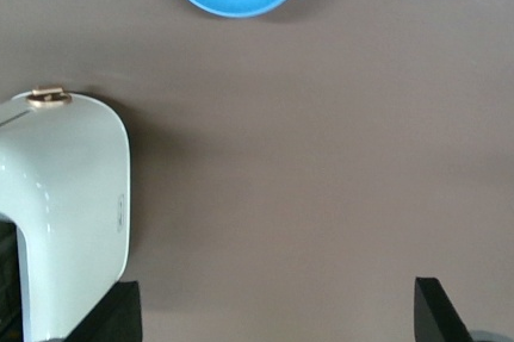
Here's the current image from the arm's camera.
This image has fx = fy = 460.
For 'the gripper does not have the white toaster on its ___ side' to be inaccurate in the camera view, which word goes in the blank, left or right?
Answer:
Left.
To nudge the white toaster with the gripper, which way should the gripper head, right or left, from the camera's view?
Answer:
Left.
